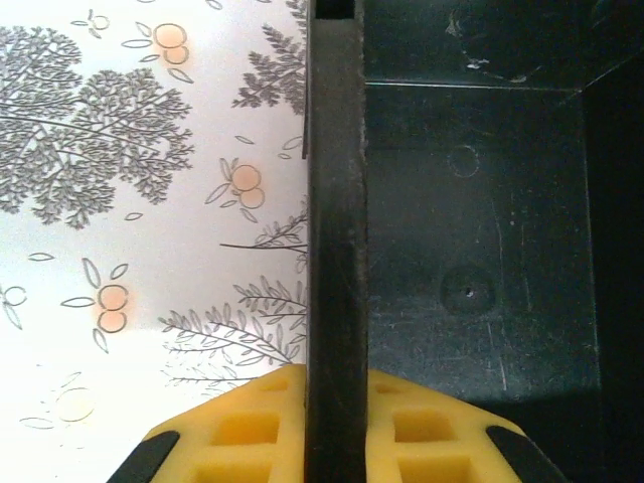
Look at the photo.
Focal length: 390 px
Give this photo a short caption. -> Gripper at the edge of a black bin
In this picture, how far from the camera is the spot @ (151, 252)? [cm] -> about 13.6 cm
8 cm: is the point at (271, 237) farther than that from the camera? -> yes
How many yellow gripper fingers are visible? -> There are two yellow gripper fingers.
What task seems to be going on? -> Possibly gripping or moving a black bin
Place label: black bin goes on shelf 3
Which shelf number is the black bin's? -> Shelf 3
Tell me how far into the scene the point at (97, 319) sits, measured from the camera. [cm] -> about 13.2 cm
